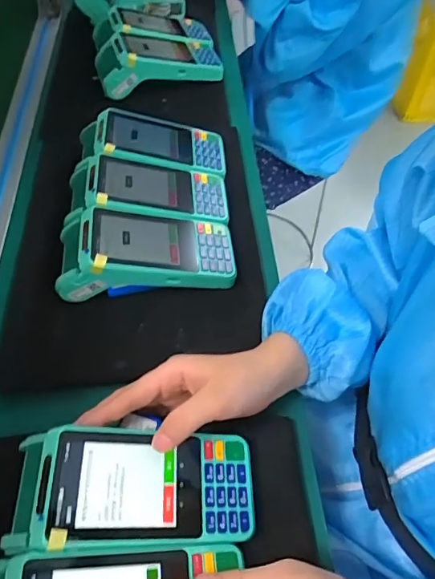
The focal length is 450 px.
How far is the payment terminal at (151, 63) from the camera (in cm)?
64.0
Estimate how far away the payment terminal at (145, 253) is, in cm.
44.2
